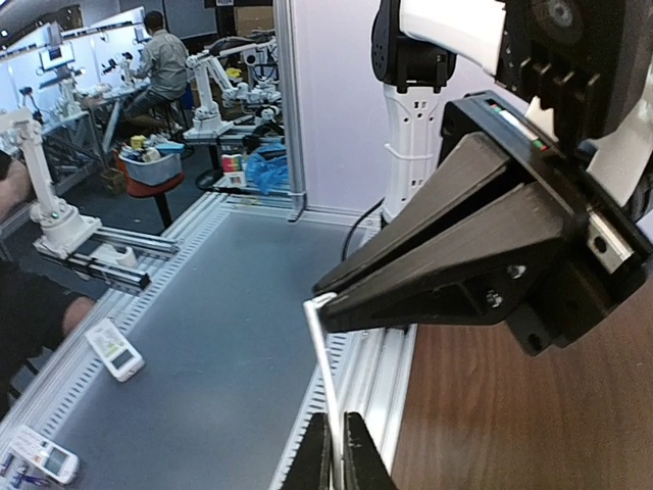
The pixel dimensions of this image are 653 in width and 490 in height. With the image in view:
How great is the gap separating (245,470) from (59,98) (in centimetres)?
323.5

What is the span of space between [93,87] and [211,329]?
3314 mm

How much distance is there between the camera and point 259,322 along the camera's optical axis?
0.539 metres

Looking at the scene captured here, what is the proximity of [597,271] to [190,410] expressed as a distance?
18.79 inches

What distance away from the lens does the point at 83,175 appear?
2762 mm

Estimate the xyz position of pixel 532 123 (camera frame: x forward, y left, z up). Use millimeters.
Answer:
(111, -76, 46)

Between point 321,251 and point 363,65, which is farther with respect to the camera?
point 321,251

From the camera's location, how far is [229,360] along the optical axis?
47.9 cm

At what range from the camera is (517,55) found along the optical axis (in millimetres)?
76

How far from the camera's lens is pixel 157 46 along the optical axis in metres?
2.555

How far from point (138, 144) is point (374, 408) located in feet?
5.875

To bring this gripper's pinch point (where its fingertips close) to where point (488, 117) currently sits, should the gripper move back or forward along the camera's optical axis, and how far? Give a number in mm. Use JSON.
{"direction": "forward", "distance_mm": 21}

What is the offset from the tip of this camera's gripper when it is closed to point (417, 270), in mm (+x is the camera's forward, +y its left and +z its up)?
(5, -23, 47)

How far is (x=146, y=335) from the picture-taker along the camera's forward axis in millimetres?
513

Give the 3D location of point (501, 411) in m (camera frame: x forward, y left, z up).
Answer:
(0.388, -0.228, -0.227)

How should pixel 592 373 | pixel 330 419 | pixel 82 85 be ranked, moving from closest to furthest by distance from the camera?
pixel 330 419
pixel 592 373
pixel 82 85

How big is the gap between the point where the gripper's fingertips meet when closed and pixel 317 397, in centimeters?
36.9

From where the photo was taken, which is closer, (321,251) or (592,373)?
(592,373)

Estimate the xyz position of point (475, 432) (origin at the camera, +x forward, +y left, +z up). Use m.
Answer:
(0.371, -0.185, -0.242)

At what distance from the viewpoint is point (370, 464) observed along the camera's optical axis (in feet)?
0.210

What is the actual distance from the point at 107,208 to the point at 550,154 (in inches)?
115.30

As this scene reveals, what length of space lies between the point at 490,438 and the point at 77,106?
328.2 centimetres

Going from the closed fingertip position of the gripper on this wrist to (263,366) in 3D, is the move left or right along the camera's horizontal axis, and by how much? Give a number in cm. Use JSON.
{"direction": "left", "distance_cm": 9.8}

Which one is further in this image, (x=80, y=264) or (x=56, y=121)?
(x=56, y=121)

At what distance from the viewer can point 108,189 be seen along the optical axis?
2.635 metres

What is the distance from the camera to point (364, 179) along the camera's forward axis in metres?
0.736

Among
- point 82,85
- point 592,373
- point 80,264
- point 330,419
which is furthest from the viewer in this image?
point 82,85
